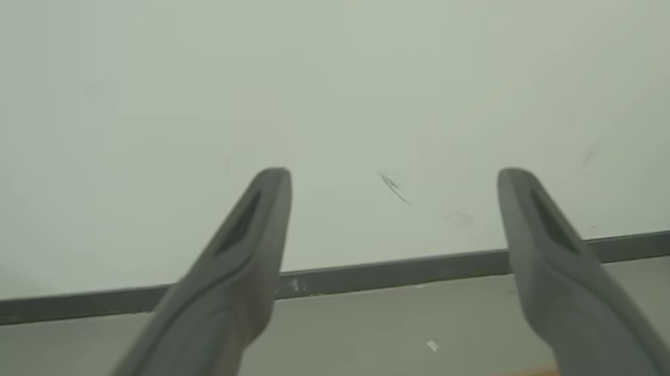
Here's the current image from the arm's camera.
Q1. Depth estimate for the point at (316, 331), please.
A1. 73.6 centimetres

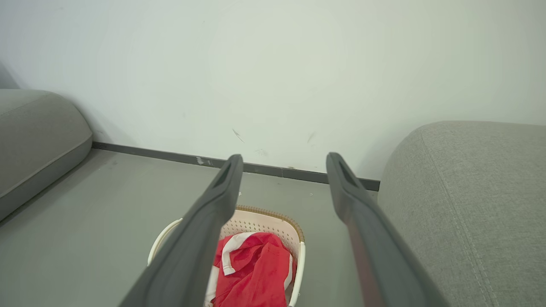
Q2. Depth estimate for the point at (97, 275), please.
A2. 51.0 centimetres

